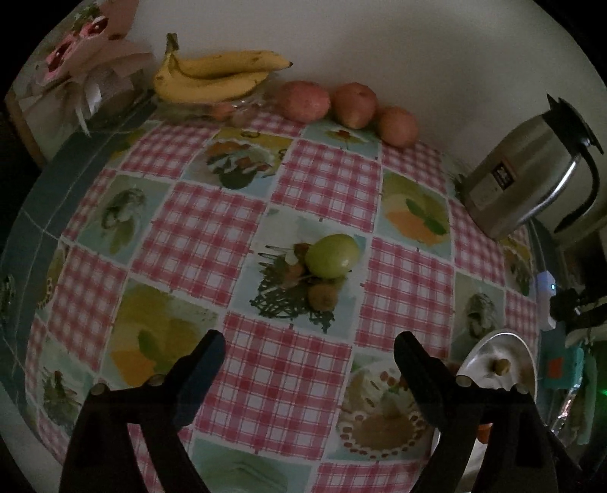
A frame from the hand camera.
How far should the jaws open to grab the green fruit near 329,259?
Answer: It measures about 0.050m.
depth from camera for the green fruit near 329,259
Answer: It's 0.205m away.
